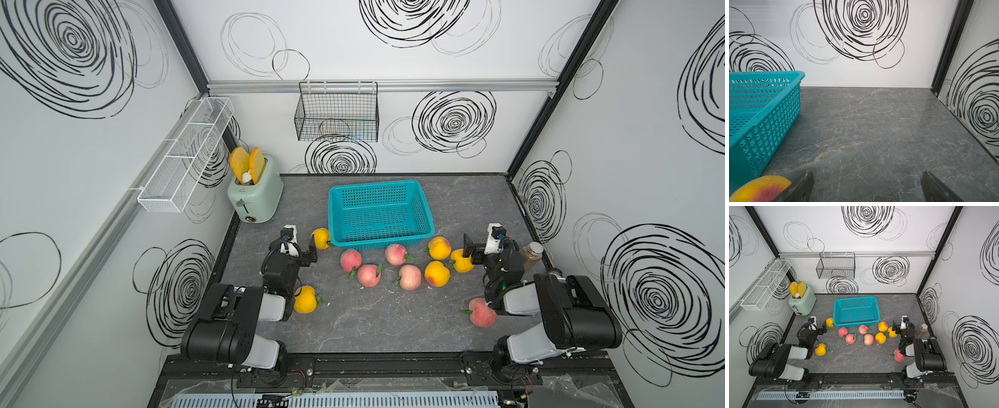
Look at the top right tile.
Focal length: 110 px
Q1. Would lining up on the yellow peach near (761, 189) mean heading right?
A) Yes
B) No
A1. B

